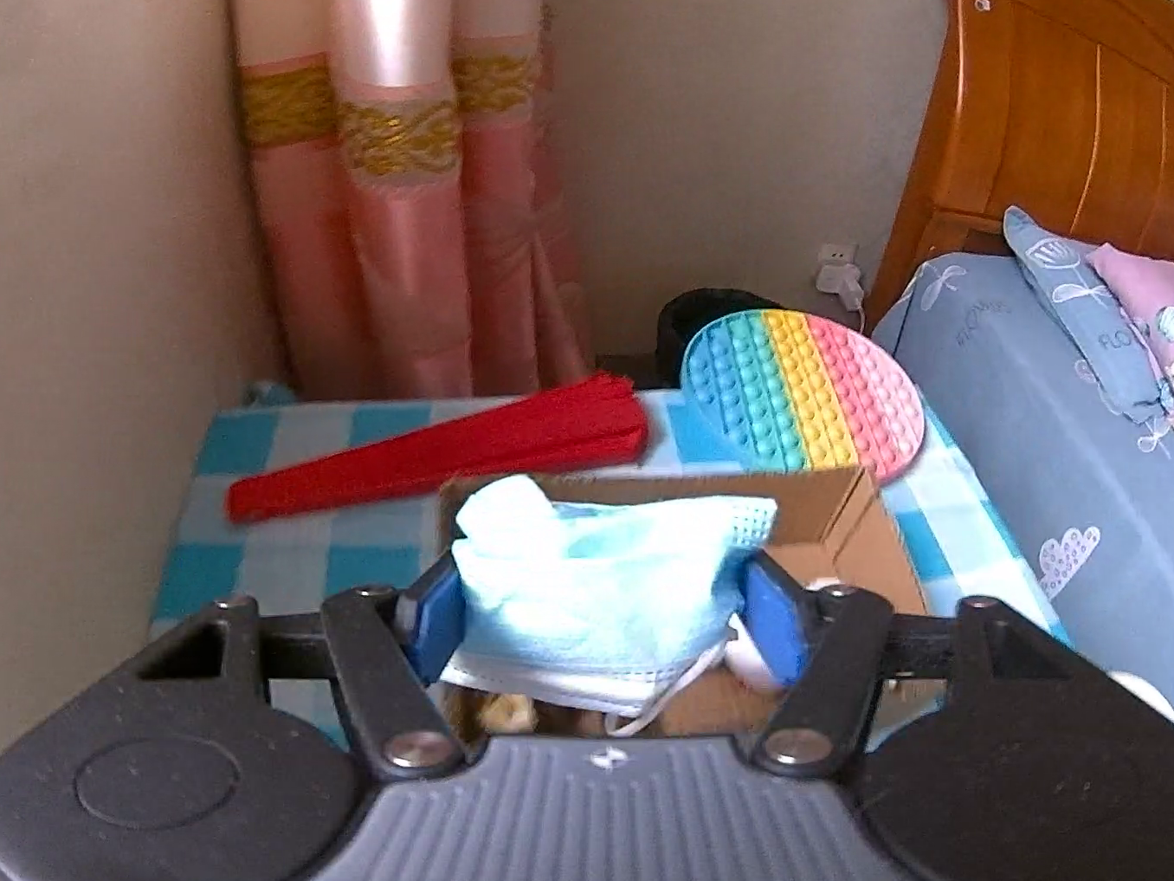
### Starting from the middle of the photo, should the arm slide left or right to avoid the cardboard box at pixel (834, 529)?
left

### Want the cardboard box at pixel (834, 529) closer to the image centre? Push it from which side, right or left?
right

